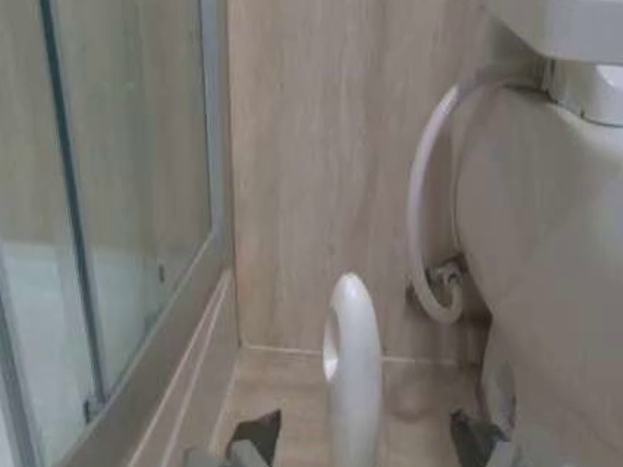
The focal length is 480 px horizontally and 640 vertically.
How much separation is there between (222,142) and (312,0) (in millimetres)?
190

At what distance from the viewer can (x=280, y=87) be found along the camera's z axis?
2.243 feet

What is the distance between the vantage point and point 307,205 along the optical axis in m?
0.712

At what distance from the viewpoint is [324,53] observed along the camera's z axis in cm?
67.2

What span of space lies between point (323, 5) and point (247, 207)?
238mm

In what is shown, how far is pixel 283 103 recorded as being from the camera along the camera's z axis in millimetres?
688

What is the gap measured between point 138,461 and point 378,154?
0.436 metres

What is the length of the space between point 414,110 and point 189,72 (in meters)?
0.303

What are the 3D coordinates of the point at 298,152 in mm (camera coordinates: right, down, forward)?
(-18, -86, 699)

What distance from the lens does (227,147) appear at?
2.287 ft

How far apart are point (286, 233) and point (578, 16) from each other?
1.762ft

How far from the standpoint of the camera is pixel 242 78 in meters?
0.684

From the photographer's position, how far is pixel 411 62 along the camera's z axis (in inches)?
26.21

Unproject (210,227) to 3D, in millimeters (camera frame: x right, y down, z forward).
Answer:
(-139, -5, 675)

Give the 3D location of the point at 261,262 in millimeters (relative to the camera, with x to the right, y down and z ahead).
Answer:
(-75, 34, 729)

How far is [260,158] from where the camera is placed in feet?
2.306

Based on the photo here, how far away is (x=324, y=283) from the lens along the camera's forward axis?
730 millimetres

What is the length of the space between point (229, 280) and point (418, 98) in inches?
13.37
